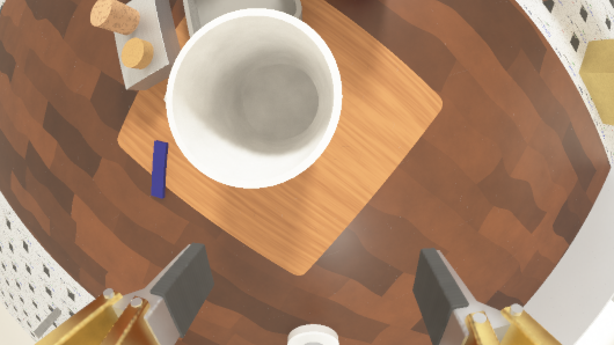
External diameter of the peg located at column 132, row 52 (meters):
0.034
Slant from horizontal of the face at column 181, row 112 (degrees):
90
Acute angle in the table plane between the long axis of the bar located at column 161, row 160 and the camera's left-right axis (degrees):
77
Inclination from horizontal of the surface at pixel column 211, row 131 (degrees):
89
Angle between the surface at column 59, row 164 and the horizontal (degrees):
0
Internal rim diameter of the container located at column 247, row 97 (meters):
0.096
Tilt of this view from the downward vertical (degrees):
14
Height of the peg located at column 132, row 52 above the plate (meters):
0.021
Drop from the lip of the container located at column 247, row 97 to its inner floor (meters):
0.165
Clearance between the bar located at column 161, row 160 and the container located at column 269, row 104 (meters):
0.110
